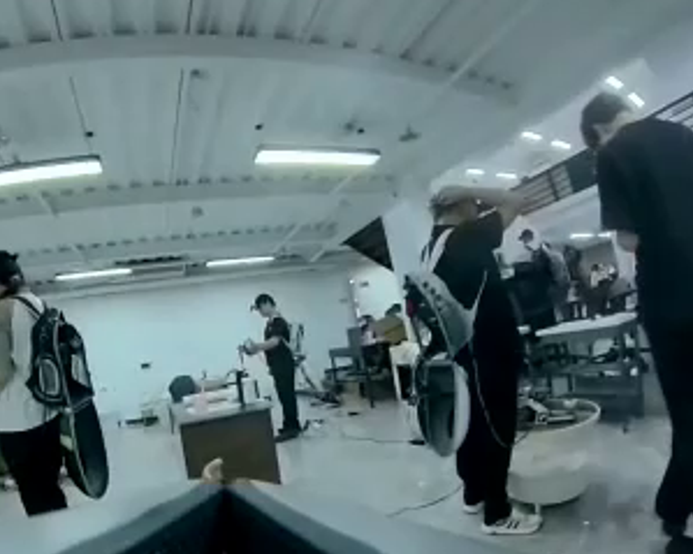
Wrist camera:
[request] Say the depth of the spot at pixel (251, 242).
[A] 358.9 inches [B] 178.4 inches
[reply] B
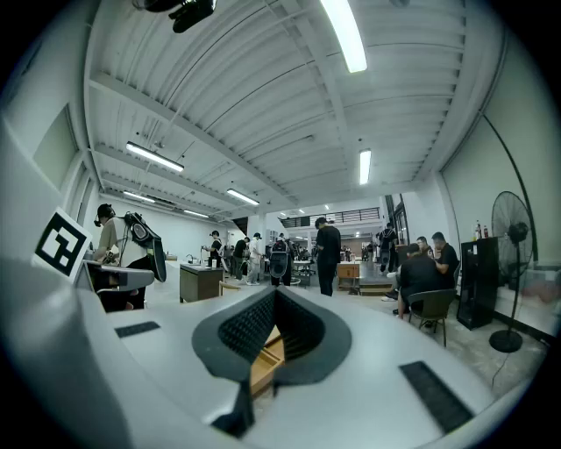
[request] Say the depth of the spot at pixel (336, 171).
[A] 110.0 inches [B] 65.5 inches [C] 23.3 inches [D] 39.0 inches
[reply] A
